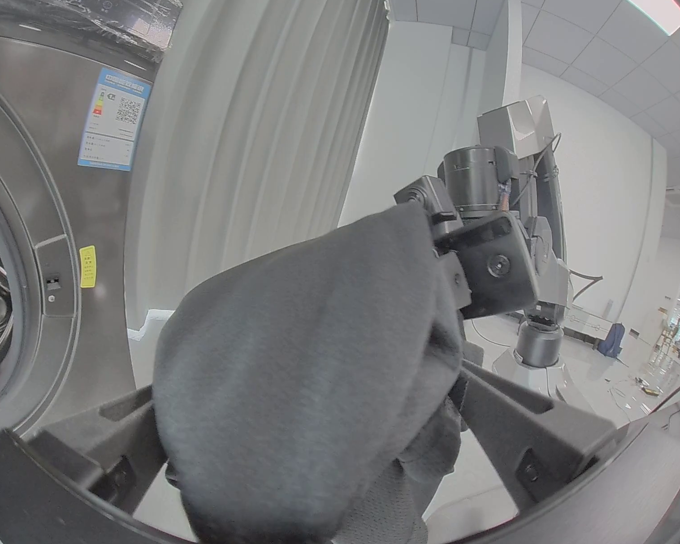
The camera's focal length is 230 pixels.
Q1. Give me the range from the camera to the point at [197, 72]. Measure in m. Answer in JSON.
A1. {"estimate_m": 0.537}

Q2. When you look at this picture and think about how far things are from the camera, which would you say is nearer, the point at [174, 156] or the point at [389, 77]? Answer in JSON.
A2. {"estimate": "point at [174, 156]"}

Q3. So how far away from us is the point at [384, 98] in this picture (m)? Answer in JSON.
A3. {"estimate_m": 2.044}

